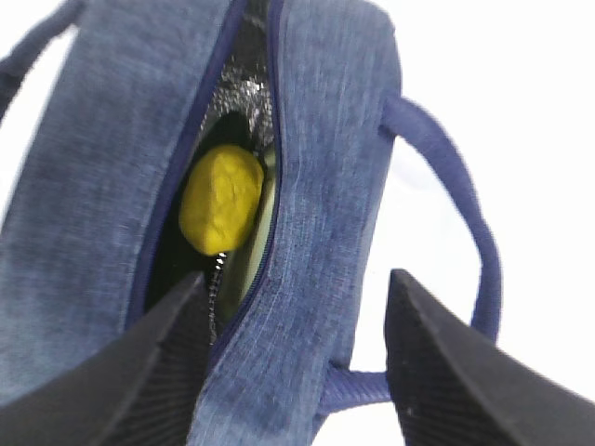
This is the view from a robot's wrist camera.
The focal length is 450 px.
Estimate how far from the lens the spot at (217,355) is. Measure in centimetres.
About 16 centimetres

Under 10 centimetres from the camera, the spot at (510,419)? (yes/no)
Yes

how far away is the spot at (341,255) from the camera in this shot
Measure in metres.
About 0.17 metres

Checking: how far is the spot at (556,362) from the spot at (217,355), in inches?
About 12 inches

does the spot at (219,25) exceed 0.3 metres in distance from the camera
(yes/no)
No

